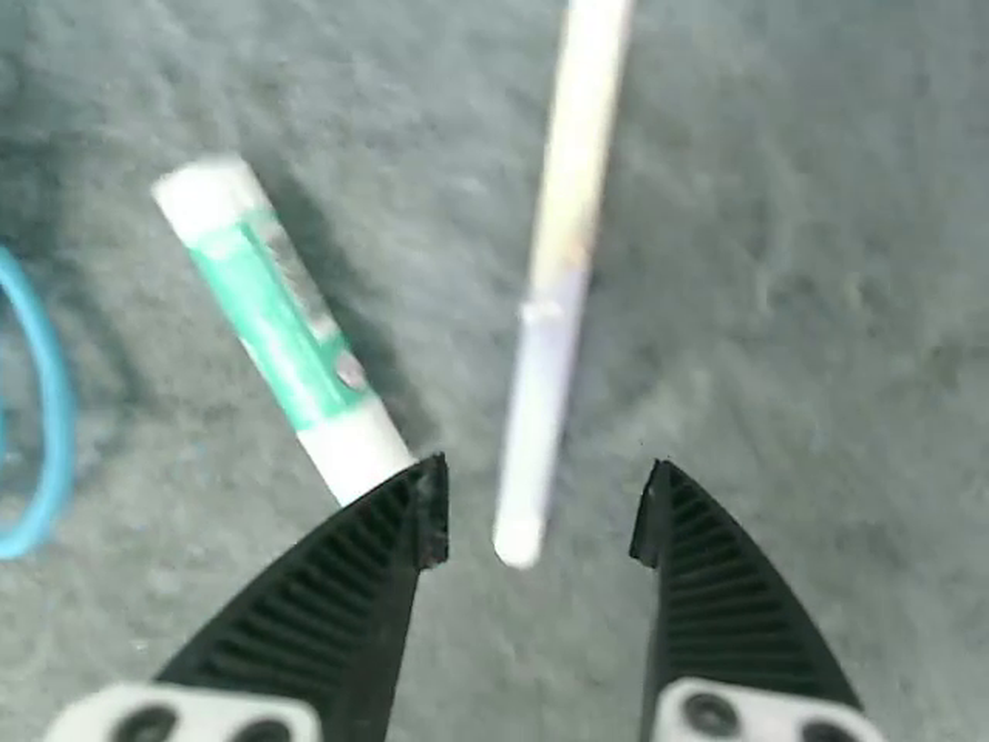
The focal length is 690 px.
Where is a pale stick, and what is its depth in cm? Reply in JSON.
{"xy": [557, 263], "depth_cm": 16.0}
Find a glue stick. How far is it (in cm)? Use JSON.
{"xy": [286, 331], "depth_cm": 15.0}
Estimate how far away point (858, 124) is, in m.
0.153
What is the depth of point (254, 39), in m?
0.148
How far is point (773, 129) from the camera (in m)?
0.153
